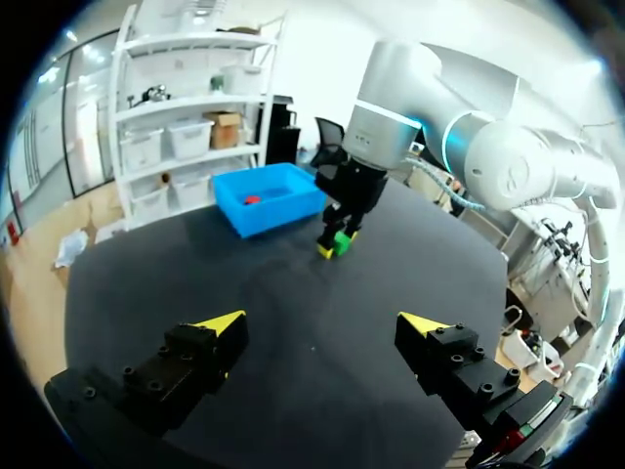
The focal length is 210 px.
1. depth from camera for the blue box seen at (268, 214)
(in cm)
39.2 centimetres
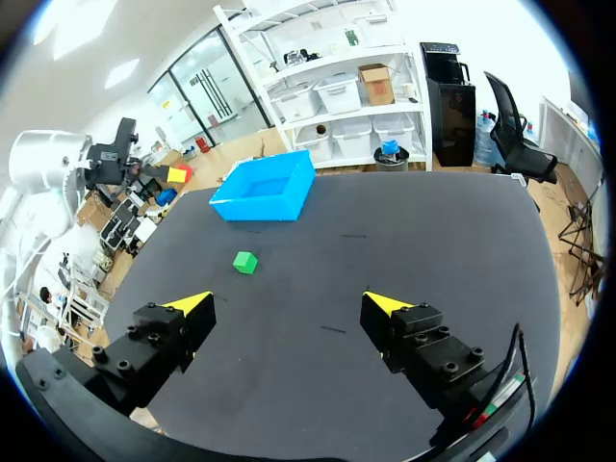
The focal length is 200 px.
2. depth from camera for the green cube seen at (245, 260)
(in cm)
35.6 centimetres
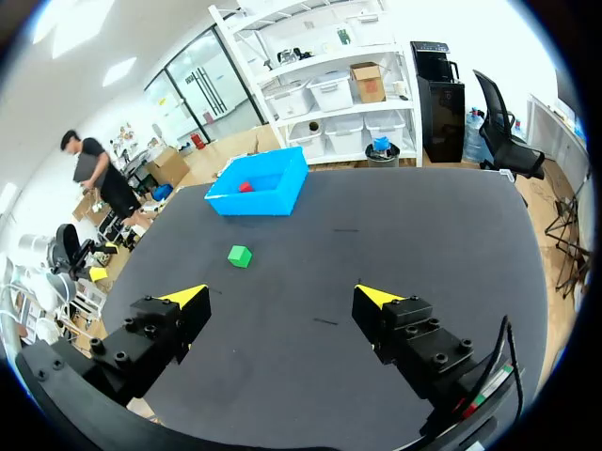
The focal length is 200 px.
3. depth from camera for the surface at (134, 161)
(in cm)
306.6 centimetres
